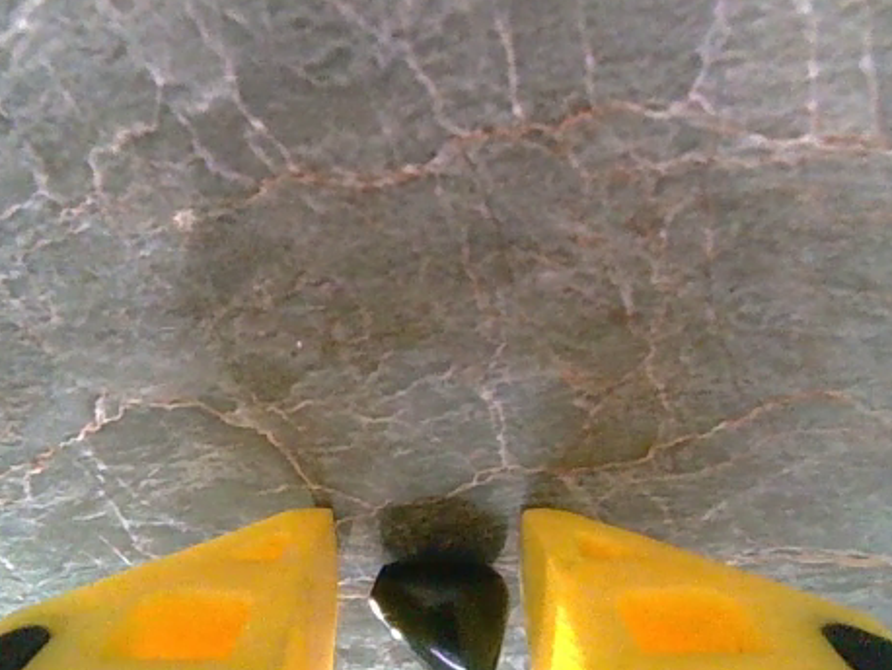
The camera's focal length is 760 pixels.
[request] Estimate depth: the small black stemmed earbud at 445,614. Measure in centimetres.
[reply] 8.9 cm
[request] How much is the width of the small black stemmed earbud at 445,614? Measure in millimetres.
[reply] 16 mm
